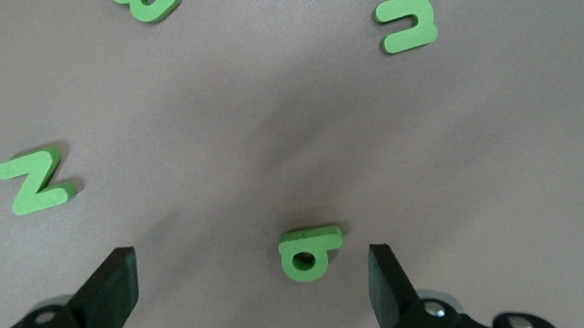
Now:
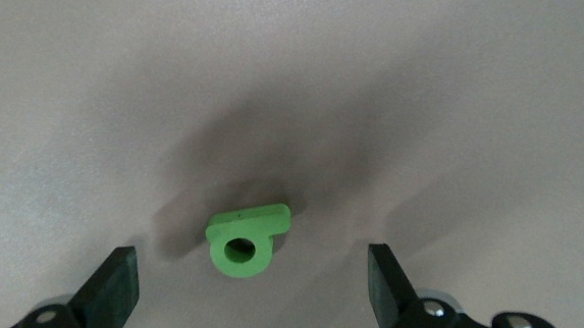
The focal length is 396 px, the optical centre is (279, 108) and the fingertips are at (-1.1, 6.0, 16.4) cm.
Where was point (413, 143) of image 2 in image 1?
[435, 181]
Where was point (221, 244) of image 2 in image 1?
[290, 256]
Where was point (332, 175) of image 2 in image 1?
[375, 205]
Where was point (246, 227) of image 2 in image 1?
[308, 244]
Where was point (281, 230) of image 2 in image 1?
[335, 246]
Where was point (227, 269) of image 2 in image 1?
[294, 275]
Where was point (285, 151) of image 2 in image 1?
[338, 186]
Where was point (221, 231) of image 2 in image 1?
[290, 247]
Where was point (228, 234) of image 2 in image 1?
[295, 249]
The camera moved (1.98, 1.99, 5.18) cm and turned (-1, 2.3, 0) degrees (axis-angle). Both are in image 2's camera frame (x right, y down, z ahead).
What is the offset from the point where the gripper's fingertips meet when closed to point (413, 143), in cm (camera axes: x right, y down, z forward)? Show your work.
In image 1: (435, 181)
Lens distortion: small
With the camera's turn undone = (435, 181) rotated by (1, -2.3, 0) degrees = (416, 173)
Disparity in y = 173 - 143 = 30 px
Pixels from centre = 173 - 108 = 65 px
Depth = (focal length · move down - pixels from centre · move ahead) / disparity = (396 · 1.99 - 65 · 5.18) / 30 = (788.04 - 336.7) / 30 = 451.34 / 30 = 15.0 cm
Right of the camera = (x - centre x) · depth / focal length = (413 - 279) · 15.0 / 396 = 5.1 cm
Down from the camera = (y - centre y) · depth / focal length = (143 - 108) · 15.0 / 396 = 1.3 cm
From the fingertips = (right, down, depth) - fingertips = (5.1, 1.3, 15.0) - (-1.1, 6.0, 16.4) = (6.2, -4.7, -1.4) cm
Between the fingers? no
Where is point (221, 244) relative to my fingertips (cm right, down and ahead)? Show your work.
In image 1: (290, 256)
Lens distortion: small
With the camera's turn undone = (290, 256) rotated by (1, -2.3, 0) degrees = (274, 248)
Disparity in x = 274 - 221 = 53 px
Pixels from centre = 274 - 279 = -5 px
Depth = (focal length · move right - pixels from centre · move ahead) / disparity = (396 · 1.98 - (-5) · 5.18) / 53 = (784.08 - (-25.9)) / 53 = 809.98 / 53 = 15.3 cm
Right of the camera = (x - centre x) · depth / focal length = (221 - 279) · 15.3 / 396 = -2.2 cm
Down from the camera = (y - centre y) · depth / focal length = (244 - 108) · 15.3 / 396 = 5.3 cm
From the fingertips = (right, down, depth) - fingertips = (-2.2, 5.3, 15.3) - (-1.1, 6.0, 16.4) = (-1.1, -0.7, -1.1) cm
Between the fingers? yes
